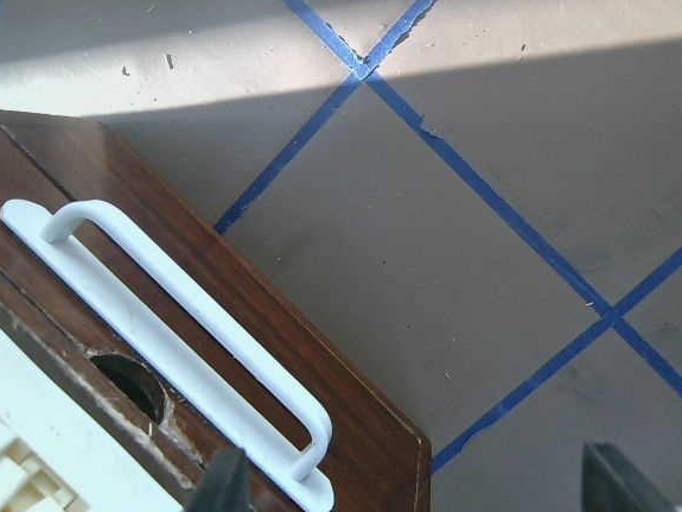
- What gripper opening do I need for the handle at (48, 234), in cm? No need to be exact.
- Maybe 4 centimetres.
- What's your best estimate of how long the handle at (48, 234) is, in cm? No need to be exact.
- 17 centimetres, roughly.
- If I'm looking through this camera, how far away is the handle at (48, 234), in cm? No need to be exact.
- Close to 25 centimetres.
